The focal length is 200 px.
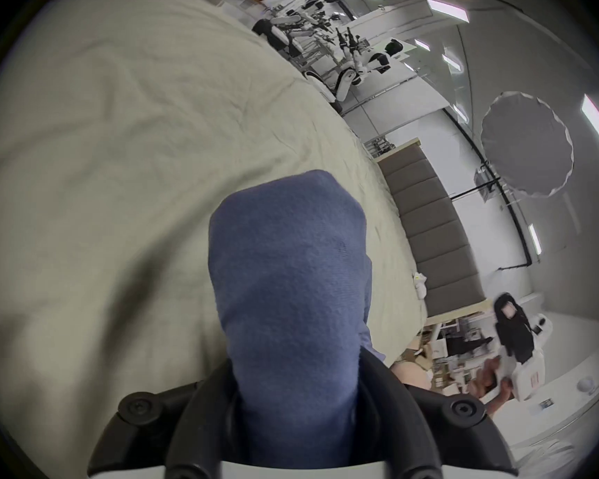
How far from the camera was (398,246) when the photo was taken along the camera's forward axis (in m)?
0.75

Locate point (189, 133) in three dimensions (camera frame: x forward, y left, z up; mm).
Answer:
(145, 100, 97)

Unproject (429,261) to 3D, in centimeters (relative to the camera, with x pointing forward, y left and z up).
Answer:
(94.1, -72.1, -11.9)

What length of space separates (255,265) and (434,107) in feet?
10.80

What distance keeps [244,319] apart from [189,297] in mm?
68

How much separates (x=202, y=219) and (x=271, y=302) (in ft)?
0.34

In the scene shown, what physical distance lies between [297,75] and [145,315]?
873 mm

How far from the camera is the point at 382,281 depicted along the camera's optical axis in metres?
0.42

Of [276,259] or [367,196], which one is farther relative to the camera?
[367,196]

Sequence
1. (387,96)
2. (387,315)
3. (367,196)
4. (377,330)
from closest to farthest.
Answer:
(377,330) < (387,315) < (367,196) < (387,96)

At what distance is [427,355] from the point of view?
1478 millimetres

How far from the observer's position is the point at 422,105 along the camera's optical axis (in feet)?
6.86

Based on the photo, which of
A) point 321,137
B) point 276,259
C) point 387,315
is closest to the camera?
point 276,259

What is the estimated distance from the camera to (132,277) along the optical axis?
0.273 feet

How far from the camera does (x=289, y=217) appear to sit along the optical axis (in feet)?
0.23

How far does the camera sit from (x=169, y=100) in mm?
133

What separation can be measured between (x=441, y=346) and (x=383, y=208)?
196.0 centimetres

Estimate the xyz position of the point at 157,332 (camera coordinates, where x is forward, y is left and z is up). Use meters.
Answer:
(0.084, 0.080, -0.051)

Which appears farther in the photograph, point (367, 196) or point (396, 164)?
point (396, 164)

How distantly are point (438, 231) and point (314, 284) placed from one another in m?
1.18

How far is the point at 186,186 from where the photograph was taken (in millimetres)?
130

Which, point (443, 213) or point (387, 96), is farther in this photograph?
point (387, 96)

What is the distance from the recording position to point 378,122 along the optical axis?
8.430 feet
